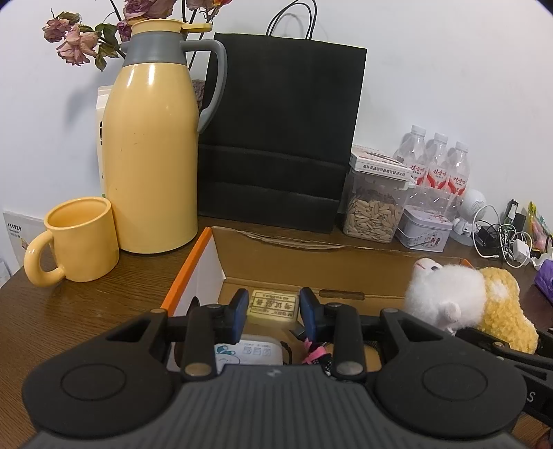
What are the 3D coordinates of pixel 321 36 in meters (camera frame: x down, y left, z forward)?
(-0.380, -0.091, 0.395)

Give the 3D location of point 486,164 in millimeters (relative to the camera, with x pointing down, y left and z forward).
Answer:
(-167, -538, 476)

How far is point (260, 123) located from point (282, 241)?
21.8 centimetres

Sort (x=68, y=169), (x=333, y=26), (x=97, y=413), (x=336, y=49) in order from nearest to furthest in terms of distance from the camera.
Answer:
1. (x=97, y=413)
2. (x=336, y=49)
3. (x=333, y=26)
4. (x=68, y=169)

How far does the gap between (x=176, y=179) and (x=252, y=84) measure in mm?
196

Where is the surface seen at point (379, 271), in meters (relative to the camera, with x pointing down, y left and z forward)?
(0.049, -0.123, 0.285)

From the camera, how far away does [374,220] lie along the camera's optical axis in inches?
16.69

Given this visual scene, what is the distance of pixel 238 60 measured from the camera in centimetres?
34.6

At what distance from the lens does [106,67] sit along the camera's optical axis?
0.419 m

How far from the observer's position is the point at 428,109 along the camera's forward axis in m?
0.440

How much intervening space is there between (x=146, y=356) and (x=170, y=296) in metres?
0.113

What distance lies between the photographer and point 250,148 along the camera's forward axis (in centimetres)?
40.4

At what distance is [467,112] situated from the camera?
16.80 inches

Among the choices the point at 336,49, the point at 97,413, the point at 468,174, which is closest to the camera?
the point at 97,413

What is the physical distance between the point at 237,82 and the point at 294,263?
29.6 centimetres

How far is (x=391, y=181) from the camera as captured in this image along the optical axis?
0.379 metres

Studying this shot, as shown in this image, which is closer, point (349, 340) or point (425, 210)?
point (349, 340)

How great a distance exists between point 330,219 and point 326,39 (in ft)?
1.173

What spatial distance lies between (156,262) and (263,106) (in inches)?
11.10

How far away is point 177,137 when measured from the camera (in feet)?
0.923

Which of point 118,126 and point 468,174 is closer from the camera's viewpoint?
point 118,126

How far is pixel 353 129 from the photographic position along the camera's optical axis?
0.371 m

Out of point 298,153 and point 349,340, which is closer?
point 349,340
